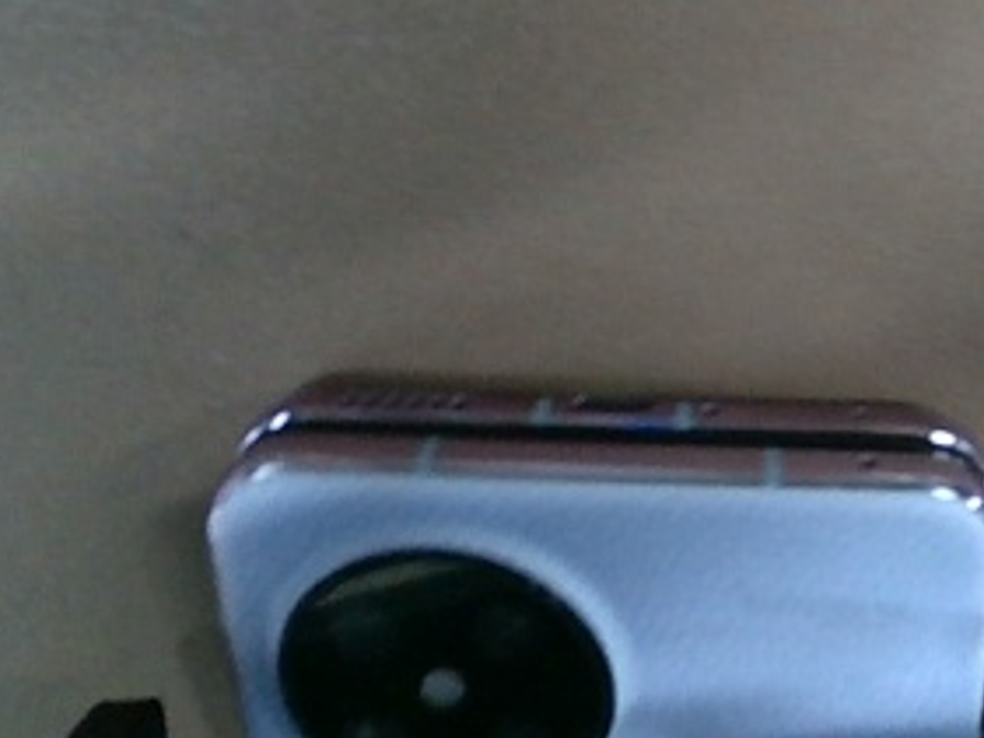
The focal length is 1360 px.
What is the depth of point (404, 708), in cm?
12.8
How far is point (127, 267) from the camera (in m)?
0.132
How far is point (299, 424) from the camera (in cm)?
12.9
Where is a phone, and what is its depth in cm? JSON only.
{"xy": [618, 676], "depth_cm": 12.7}
